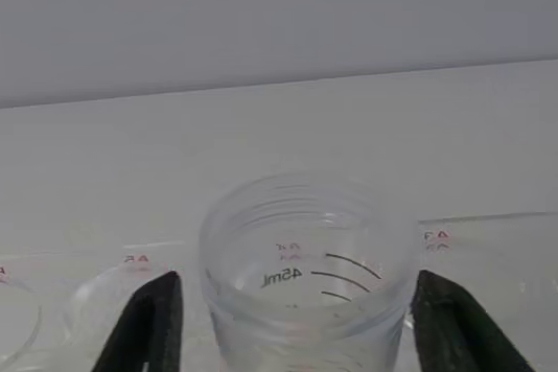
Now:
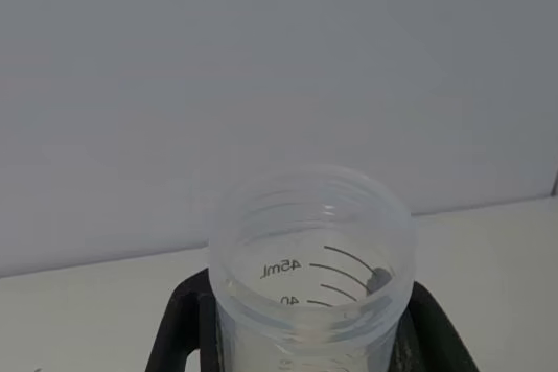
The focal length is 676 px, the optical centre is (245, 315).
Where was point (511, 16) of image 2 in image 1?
out of view
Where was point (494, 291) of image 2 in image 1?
out of view
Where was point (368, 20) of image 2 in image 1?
out of view
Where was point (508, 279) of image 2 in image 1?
out of view
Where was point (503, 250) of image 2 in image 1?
out of view
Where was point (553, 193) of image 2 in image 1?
out of view
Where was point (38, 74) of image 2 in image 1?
out of view
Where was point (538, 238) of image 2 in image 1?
out of view
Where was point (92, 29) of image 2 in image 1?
out of view
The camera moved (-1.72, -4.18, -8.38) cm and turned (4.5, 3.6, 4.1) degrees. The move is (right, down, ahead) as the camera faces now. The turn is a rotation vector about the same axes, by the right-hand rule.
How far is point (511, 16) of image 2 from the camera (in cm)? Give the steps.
Match in image 1: out of view, so can't triangulate
Depth ≈ 34.5 cm
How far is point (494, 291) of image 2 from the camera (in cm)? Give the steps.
Match in image 1: out of view, so can't triangulate
Depth ≈ 39.0 cm
